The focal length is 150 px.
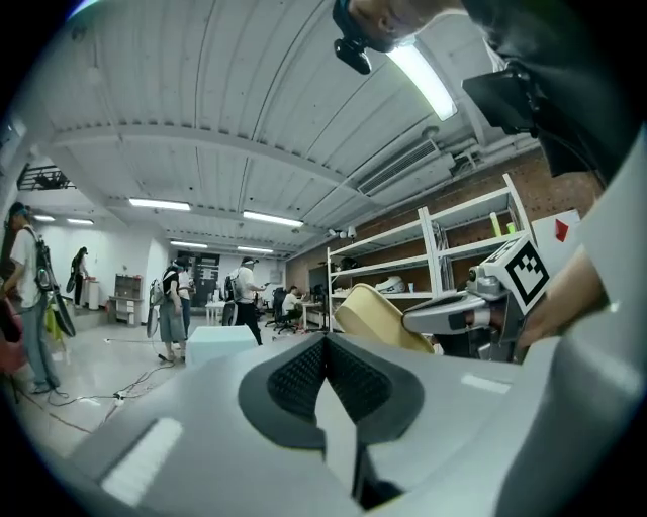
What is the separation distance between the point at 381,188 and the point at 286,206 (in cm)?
201.0

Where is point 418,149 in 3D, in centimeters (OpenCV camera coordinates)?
(116.5, -134.7, 147.5)

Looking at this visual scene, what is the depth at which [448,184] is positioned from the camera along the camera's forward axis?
72.31 inches

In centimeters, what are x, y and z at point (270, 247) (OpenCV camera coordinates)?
(-193.0, -39.1, 537.6)

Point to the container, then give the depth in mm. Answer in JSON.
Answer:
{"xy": [376, 317], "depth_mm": 209}

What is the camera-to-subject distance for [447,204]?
1.88 meters

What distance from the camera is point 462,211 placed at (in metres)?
1.34

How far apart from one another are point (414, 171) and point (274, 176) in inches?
84.33

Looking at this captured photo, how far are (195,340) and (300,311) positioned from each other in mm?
3140

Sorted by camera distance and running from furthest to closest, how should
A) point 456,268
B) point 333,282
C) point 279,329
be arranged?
point 279,329 → point 333,282 → point 456,268

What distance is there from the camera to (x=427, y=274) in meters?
2.09

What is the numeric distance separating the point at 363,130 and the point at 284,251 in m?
4.80

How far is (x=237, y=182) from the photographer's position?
7.616ft

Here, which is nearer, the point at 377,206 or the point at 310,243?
the point at 377,206

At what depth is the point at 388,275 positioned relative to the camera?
8.792 feet

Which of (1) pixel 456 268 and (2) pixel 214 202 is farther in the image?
(2) pixel 214 202

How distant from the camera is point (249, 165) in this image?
1.97m

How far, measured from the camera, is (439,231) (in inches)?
74.54
